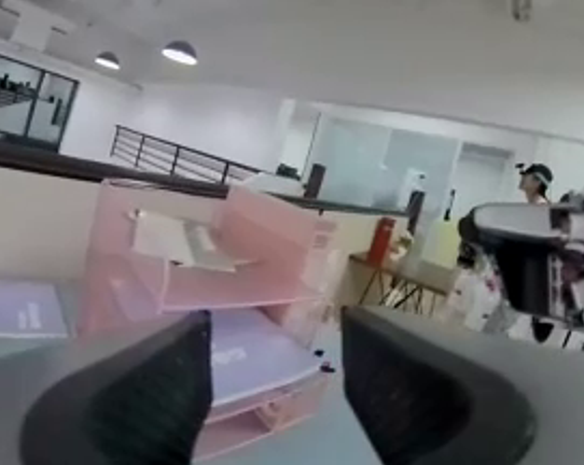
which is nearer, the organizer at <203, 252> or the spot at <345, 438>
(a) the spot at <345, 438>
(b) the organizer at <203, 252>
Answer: (b)
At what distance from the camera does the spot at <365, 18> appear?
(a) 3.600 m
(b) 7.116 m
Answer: (a)
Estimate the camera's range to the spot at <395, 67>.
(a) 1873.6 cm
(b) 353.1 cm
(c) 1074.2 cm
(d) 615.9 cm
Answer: (b)
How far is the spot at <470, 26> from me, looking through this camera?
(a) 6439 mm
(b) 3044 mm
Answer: (b)
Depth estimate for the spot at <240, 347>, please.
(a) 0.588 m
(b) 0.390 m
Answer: (b)
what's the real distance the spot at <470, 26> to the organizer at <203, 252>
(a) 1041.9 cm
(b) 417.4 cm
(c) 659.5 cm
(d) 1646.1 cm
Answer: (b)
